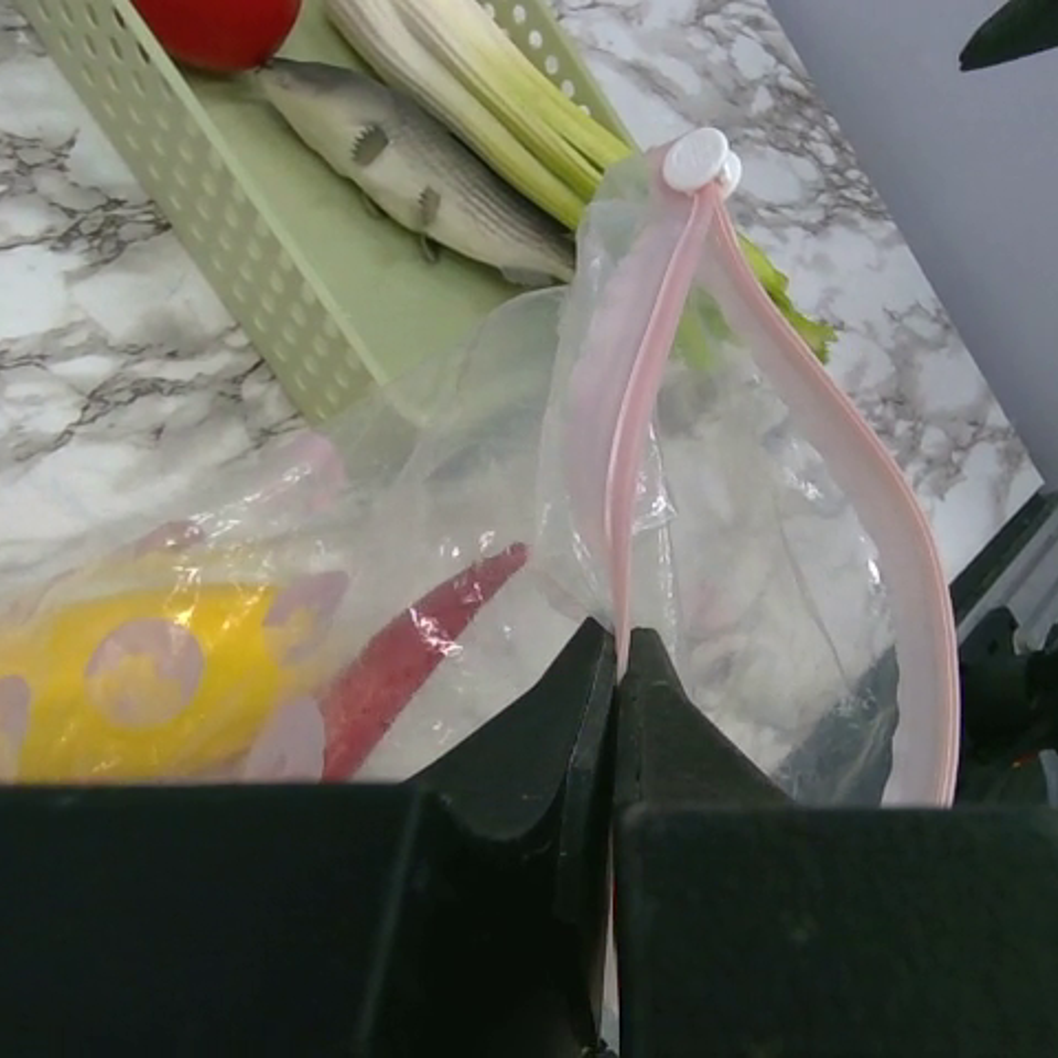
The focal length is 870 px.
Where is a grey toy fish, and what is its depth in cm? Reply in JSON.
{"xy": [375, 137], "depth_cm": 39.9}
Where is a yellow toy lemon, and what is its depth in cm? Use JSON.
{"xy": [131, 684], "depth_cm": 25.3}
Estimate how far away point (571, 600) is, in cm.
14.6
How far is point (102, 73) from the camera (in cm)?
33.9
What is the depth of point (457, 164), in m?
0.42
